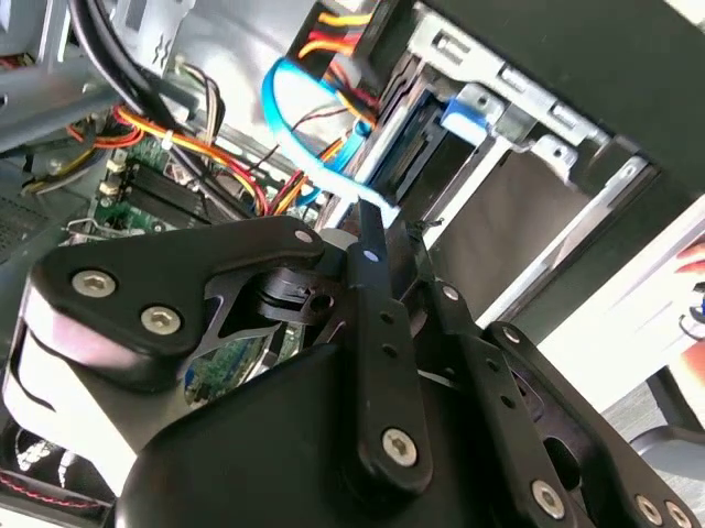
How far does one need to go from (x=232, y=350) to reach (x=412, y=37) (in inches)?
13.70

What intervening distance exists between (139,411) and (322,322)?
0.055 m

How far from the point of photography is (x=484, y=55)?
0.138 m

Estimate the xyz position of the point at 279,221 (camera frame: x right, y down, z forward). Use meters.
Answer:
(-0.019, -0.010, 0.113)

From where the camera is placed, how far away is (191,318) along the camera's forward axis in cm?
7.3

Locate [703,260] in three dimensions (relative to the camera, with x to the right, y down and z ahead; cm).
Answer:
(27.8, -0.1, 34.0)

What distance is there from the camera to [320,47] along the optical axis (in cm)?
15.2

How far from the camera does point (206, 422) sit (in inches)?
2.40

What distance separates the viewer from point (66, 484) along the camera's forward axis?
318 millimetres

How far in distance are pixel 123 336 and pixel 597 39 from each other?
5.86 inches

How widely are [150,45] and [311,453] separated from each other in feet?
0.841

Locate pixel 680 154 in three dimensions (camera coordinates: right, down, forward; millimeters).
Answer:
(111, -36, 146)

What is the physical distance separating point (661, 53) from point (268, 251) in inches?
5.21

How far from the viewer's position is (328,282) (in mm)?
111

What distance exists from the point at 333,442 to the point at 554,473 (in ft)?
0.122

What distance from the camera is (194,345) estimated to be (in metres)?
0.070

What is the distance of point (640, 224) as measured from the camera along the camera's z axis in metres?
0.160

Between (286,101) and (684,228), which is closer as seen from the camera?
(286,101)

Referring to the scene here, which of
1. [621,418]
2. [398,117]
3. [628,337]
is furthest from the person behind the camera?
[621,418]

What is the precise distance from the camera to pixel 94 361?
0.067 meters

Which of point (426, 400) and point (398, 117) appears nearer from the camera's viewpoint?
point (426, 400)

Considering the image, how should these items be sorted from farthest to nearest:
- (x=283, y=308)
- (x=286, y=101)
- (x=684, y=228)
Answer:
(x=684, y=228)
(x=286, y=101)
(x=283, y=308)
